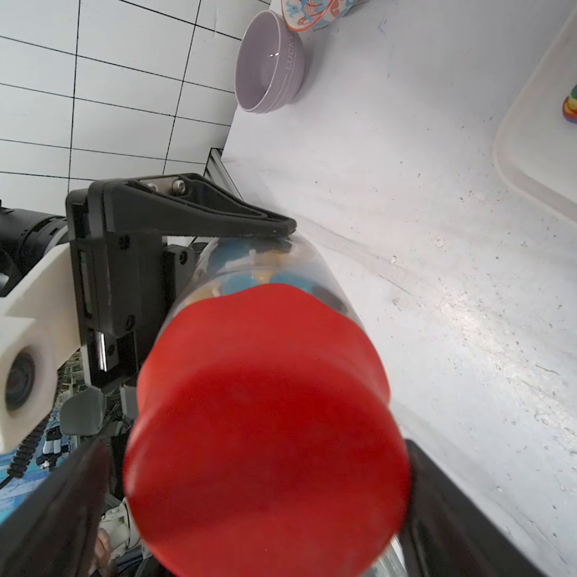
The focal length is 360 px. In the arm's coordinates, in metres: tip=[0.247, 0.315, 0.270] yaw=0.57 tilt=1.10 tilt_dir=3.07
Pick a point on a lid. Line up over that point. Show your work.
Lid: pixel (263, 434)
Spot straight below the gripper: (248, 459)
Gap right in the image ≈ 0.021 m
Gap up in the image ≈ 0.014 m
Image right, in the arm's axes = (cos(yaw), sin(yaw)) = (cos(0.57), sin(0.57)) = (0.842, 0.540)
Image up, in the arm's axes = (-sin(yaw), cos(yaw)) = (-0.540, 0.842)
Move = gap right * image right + gap up * image up = 0.021 * (0.842, 0.540) + 0.014 * (-0.540, 0.842) = (0.010, 0.023) m
Goal = tip + move = (0.247, 0.315) + (0.010, 0.023) = (0.257, 0.338) m
Length of the move = sqrt(0.010^2 + 0.023^2) = 0.025 m
Lined up already (within 0.02 m)? 0.025 >= 0.02, so no
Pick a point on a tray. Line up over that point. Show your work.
Tray: pixel (529, 163)
Spot straight below the gripper: (248, 459)
Gap right in the image ≈ -0.023 m (as if seen from straight overhead; perspective puts the point's pixel right of the landing spot)
Gap up in the image ≈ 0.127 m
Image right, in the arm's axes = (cos(yaw), sin(yaw)) = (cos(0.57), sin(0.57)) = (0.842, 0.540)
Image up, in the arm's axes = (-sin(yaw), cos(yaw)) = (-0.540, 0.842)
Move = gap right * image right + gap up * image up = -0.023 * (0.842, 0.540) + 0.127 * (-0.540, 0.842) = (-0.088, 0.095) m
Goal = tip + move = (0.247, 0.315) + (-0.088, 0.095) = (0.159, 0.410) m
Length of the move = sqrt((-0.088)^2 + 0.095^2) = 0.129 m
Lined up already (within 0.02 m)? 0.129 >= 0.02, so no
